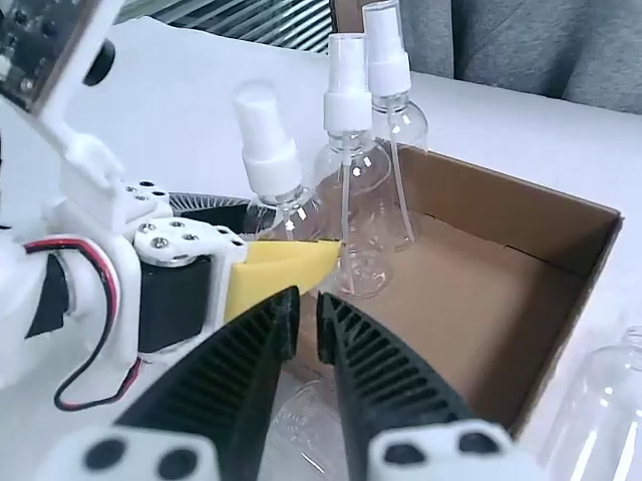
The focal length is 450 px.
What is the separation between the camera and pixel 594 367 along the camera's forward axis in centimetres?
25.0

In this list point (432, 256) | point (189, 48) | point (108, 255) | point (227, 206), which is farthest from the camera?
point (189, 48)

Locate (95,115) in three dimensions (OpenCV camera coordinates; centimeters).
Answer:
(-27.1, -14.4, 52.3)

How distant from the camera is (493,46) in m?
0.48

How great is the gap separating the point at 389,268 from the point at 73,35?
24.0 centimetres

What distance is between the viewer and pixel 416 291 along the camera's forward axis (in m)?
0.30

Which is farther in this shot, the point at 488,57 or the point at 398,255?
the point at 488,57

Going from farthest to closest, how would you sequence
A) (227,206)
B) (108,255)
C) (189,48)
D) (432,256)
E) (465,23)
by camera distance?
(189,48), (465,23), (432,256), (227,206), (108,255)

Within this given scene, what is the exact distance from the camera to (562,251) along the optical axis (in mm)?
277

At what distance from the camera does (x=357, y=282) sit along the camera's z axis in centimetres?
29.8

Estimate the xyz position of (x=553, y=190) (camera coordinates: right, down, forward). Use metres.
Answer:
(0.124, -0.028, 0.253)

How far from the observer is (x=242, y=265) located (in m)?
0.15

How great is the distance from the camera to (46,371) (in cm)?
27.8

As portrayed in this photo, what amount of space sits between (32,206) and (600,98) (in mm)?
530

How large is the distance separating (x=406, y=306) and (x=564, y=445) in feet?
0.36

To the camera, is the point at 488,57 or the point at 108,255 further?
the point at 488,57

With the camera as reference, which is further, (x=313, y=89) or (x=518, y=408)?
(x=313, y=89)

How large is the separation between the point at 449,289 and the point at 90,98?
49.8 centimetres

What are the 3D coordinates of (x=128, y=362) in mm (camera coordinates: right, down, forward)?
(-63, 38, 142)

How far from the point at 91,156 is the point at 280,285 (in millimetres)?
81

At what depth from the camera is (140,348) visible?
144 millimetres

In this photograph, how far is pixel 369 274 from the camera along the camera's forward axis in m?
0.30

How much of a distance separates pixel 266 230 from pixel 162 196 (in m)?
0.05
